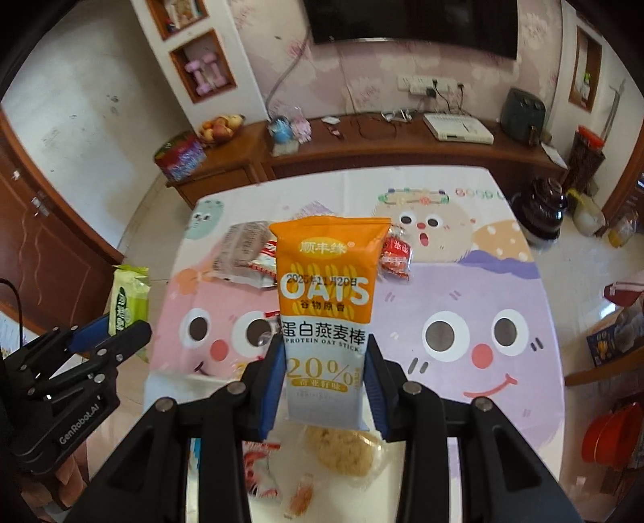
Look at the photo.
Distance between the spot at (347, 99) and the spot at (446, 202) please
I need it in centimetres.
110.7
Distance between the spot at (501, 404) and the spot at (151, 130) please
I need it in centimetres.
295.7
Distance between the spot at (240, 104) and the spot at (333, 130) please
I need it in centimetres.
52.8
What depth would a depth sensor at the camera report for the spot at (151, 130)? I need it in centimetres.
170.4
